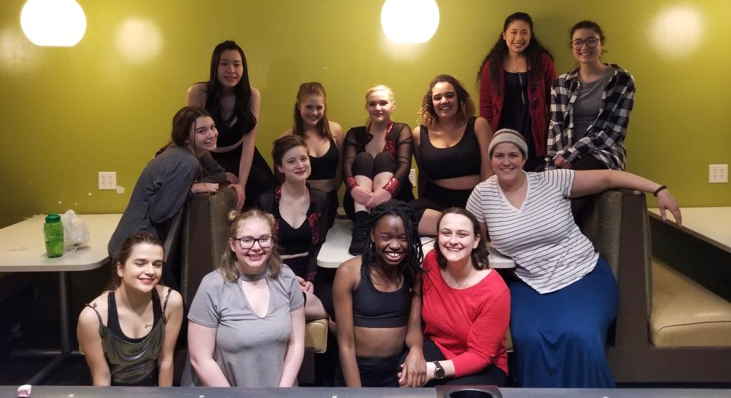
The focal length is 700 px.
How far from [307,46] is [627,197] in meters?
2.16

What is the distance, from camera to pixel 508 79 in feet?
13.4

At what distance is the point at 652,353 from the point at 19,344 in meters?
3.41

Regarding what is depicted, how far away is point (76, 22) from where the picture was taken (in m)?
3.67

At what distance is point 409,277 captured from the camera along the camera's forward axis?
9.64ft

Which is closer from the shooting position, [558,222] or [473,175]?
[558,222]

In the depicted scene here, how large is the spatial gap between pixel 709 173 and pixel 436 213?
2.00 meters

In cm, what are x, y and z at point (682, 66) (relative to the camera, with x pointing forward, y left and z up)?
(430, -194, 81)

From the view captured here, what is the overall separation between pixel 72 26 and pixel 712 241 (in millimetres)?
3426

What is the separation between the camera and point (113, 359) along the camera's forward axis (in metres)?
2.62

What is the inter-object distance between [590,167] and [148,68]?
8.78 feet

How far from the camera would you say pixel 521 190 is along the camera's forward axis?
3.24 m

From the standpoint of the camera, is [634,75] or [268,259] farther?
[634,75]

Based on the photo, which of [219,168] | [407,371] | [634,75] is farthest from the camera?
[634,75]

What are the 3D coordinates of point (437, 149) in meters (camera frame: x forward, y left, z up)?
(3.75, -0.38, 0.26)

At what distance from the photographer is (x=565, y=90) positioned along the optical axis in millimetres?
3760

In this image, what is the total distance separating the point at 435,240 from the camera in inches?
128

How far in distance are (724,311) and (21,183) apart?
3.99 m

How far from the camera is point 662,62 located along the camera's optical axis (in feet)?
14.1

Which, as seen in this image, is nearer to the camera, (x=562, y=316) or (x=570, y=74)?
(x=562, y=316)

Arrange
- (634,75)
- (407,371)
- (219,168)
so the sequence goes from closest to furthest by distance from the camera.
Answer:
(407,371) < (219,168) < (634,75)

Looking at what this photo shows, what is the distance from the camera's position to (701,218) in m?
3.99

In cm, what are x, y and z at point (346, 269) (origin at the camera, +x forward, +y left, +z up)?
(289, 8, -29)
